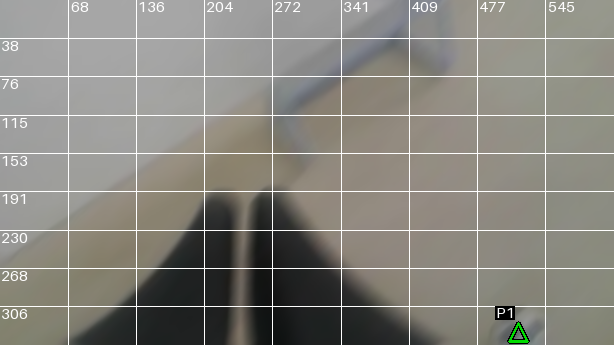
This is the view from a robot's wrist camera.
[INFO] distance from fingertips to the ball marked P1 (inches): 17
